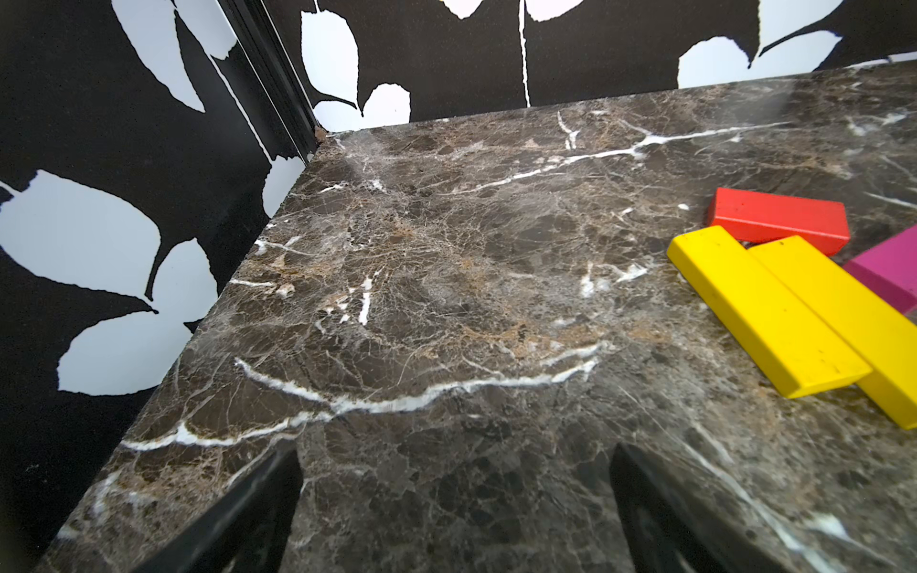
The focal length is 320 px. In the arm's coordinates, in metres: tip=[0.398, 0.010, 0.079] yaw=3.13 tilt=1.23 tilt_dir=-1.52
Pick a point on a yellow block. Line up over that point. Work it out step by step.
Yellow block: at (804, 356)
Going straight down, the gripper lands at: (475, 505)
Offset right in the picture ≈ 0.150 m
Offset up in the picture ≈ 0.045 m
Picture right, in the arm's axes = (cos(yaw), sin(yaw)) = (cos(3.13), sin(3.13)) = (-1.000, 0.012)
Picture up, in the arm's axes = (-sin(yaw), cos(yaw)) = (-0.012, -1.000)
Move = offset right × picture right + offset up × picture up = 0.150 × (-1.000, 0.012) + 0.045 × (-0.012, -1.000) = (-0.151, -0.043) m
Goal = tip + move = (0.398, 0.010) + (-0.151, -0.043) = (0.247, -0.033) m
Length of the move = √((-0.151)² + (-0.043)²) = 0.157 m
Lined up to begin with (within 0.02 m)? 0.157 ≥ 0.02, so no
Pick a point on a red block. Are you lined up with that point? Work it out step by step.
Red block: at (762, 217)
Going straight down, the gripper lands at: (475, 505)
Offset right in the picture ≈ 0.185 m
Offset up in the picture ≈ 0.128 m
Picture right, in the arm's axes = (cos(yaw), sin(yaw)) = (cos(3.13), sin(3.13)) = (-1.000, 0.012)
Picture up, in the arm's axes = (-sin(yaw), cos(yaw)) = (-0.012, -1.000)
Move = offset right × picture right + offset up × picture up = 0.185 × (-1.000, 0.012) + 0.128 × (-0.012, -1.000) = (-0.187, -0.126) m
Goal = tip + move = (0.398, 0.010) + (-0.187, -0.126) = (0.211, -0.116) m
Length of the move = √((-0.187)² + (-0.126)²) = 0.225 m
Lined up (within 0.02 m)? 0.225 ≥ 0.02, so no
